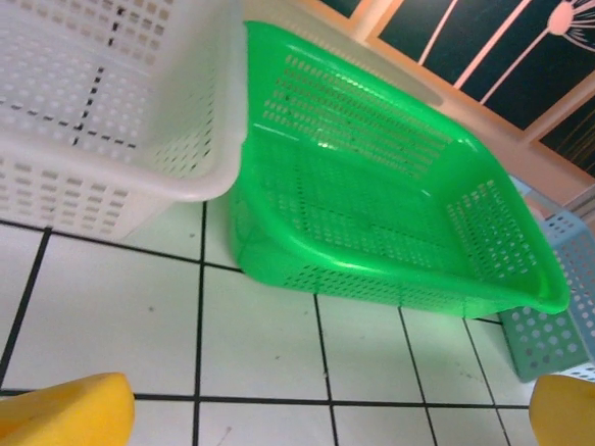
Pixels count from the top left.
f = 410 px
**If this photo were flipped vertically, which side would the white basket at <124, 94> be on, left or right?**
left

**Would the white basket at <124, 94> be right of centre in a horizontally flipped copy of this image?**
yes

